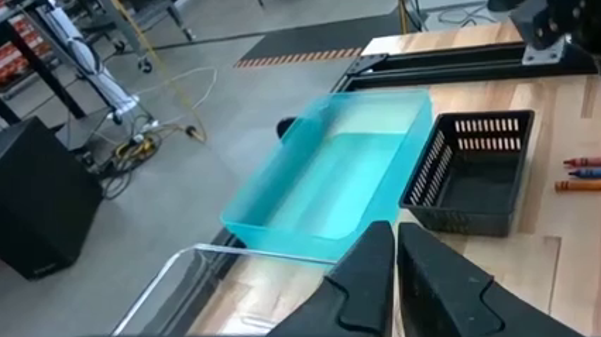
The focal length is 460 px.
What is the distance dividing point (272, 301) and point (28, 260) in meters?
2.258

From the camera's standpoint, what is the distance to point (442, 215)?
440 millimetres

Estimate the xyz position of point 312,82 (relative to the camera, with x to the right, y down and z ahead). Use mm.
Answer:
(84, -546, 2903)

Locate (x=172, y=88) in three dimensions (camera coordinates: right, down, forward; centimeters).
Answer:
(-100.7, -64.6, 378.5)

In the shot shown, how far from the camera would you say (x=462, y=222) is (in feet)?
1.433

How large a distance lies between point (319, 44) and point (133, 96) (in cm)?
157.5

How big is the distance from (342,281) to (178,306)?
496mm

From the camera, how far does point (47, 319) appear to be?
2148 mm

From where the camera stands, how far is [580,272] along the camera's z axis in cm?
37.2

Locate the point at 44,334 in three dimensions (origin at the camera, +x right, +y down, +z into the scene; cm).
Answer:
(-107.9, 70.8, 207.8)

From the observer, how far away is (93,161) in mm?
3224

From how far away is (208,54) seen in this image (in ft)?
13.402

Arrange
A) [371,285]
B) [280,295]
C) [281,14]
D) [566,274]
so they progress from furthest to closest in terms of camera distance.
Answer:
[281,14]
[280,295]
[566,274]
[371,285]

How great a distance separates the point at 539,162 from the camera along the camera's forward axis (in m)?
0.485

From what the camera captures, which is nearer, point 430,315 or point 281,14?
point 430,315

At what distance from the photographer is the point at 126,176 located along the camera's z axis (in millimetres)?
2930

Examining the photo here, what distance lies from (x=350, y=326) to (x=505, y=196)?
0.461 metres

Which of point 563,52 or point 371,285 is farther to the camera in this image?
point 563,52

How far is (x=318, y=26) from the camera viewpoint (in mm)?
3576

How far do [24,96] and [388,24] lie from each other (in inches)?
143.70

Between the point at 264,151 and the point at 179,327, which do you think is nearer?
the point at 179,327

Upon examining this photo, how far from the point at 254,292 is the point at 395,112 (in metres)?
0.299

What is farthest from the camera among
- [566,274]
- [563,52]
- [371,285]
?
[563,52]
